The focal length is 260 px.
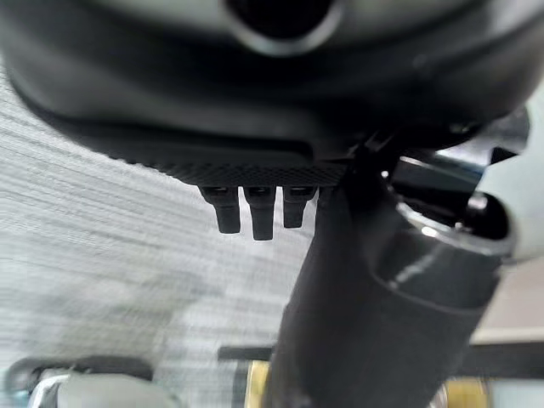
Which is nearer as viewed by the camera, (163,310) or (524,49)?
(524,49)

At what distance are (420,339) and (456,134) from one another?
4.2 centimetres

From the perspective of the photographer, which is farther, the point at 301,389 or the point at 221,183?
the point at 221,183

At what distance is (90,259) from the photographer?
444mm

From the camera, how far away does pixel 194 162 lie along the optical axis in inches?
2.75

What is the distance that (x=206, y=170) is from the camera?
0.259ft

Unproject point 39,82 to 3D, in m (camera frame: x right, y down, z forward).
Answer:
(-0.046, -0.025, 0.048)

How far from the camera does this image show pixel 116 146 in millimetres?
60

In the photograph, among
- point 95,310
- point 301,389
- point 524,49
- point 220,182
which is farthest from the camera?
point 95,310

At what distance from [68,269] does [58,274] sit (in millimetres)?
14

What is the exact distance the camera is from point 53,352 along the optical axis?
0.384 meters

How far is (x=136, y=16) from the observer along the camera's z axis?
3.9 centimetres

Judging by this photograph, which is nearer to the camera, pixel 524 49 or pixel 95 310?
pixel 524 49

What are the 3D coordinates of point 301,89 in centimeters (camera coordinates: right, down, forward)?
(0.3, -2.3, 4.7)

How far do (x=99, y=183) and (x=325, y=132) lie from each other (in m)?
0.550

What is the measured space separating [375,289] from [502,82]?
1.75 inches

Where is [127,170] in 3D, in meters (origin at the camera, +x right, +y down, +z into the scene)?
(-0.305, -0.087, 0.509)

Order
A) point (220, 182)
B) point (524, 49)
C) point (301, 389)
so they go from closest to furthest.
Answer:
point (524, 49) < point (301, 389) < point (220, 182)

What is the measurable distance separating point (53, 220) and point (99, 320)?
0.184 meters

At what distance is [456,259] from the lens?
1.75 inches

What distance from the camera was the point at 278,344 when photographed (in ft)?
0.270

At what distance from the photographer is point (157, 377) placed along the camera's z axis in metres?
0.441

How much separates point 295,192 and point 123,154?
0.213ft
